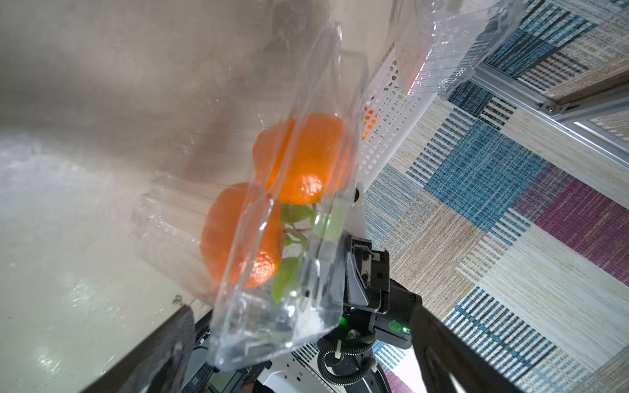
Query: In this photo, does point <469, 136> lie less than 30 inches from the point the shot was taken from? Answer yes or no.
Result: Yes
Query: Tell me how far into the scene point <103, 275> sits, measured from the camera. Round it.
Result: Approximately 5 inches
Query: depth from camera for point <526, 106>
Round it.
Result: Approximately 20 inches
Query: In terms of distance to the camera, which is greater: point <217, 18> or point <494, 288>?
Result: Point <494, 288>
Query: Roughly how far is point <494, 288> from point <469, 136> in the actual scene? Round it.
Result: Approximately 15 inches
Query: distance camera point <67, 315>
Round it.
Result: Approximately 5 inches
